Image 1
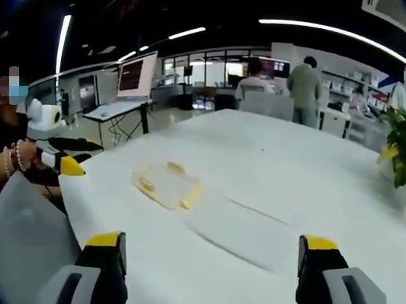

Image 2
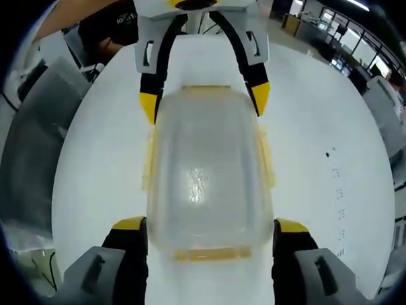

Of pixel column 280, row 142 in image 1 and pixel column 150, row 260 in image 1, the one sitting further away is pixel column 280, row 142 in image 1.
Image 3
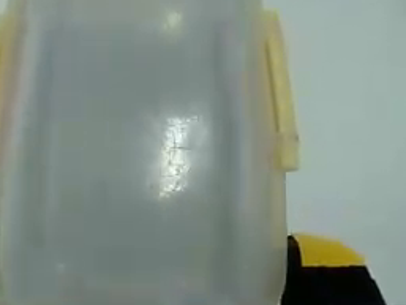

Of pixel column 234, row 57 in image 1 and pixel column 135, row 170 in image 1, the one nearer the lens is pixel column 135, row 170 in image 1.
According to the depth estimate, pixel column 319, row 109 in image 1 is 210 cm from the camera.
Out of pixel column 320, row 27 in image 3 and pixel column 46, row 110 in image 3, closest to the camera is pixel column 46, row 110 in image 3.
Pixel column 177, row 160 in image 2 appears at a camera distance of 17 cm.
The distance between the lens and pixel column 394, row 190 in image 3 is 20 cm.
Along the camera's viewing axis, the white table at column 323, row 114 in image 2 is 25 cm out.
